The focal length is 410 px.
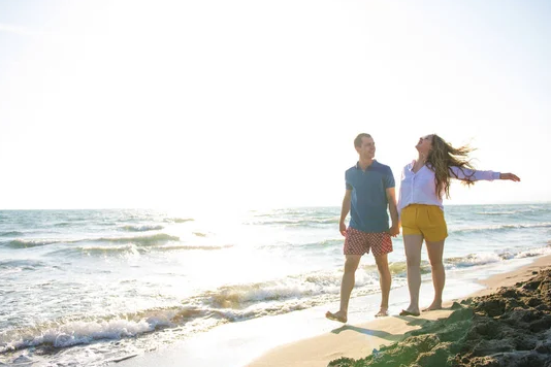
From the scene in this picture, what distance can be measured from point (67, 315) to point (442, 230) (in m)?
5.12

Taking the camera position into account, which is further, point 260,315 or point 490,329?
point 260,315

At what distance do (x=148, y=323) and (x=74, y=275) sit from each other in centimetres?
527

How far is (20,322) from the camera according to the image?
5632mm

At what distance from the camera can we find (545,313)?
2.97 metres

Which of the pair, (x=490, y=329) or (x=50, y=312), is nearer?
(x=490, y=329)

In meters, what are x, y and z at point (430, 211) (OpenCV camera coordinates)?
(1.68, 0.31, 4.44)

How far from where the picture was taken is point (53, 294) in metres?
7.44

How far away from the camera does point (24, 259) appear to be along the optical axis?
532 inches

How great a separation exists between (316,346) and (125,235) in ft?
78.3

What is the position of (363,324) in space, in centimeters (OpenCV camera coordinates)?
(99, 158, 461)

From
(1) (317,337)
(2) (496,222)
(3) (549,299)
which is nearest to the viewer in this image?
(3) (549,299)

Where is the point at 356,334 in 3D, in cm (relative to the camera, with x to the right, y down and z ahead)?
(82, 153, 417)

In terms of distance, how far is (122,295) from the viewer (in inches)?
287

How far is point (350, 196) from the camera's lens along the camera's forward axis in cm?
500

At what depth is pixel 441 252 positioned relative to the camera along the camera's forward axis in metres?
4.54

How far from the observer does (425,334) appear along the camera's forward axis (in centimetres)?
295

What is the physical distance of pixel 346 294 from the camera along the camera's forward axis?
15.5ft

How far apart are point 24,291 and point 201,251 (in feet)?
29.8

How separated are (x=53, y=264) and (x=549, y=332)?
12.6 metres

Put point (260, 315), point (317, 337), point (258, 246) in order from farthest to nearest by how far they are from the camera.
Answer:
point (258, 246), point (260, 315), point (317, 337)

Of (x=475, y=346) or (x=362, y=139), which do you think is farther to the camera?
(x=362, y=139)

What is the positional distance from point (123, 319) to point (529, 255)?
11.4m
